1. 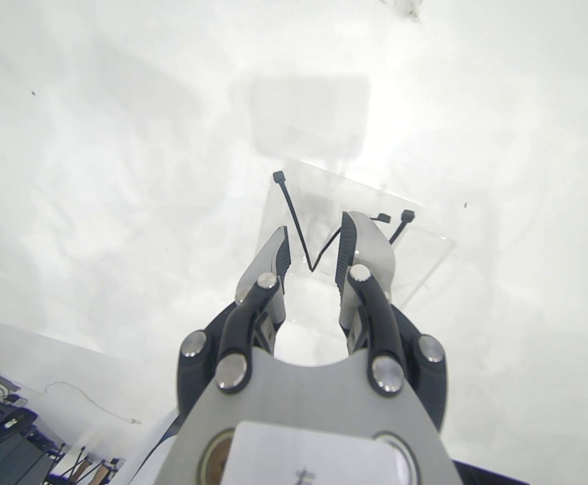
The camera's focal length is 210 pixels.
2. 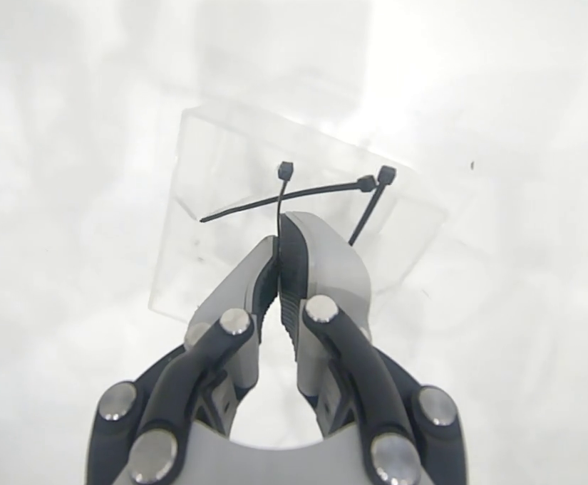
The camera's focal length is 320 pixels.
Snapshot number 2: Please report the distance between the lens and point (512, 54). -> 4.6 inches
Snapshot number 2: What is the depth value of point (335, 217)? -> 6.0 inches
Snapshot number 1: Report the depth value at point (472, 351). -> 7.2 inches
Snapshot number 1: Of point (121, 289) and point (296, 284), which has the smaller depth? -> Point (296, 284)
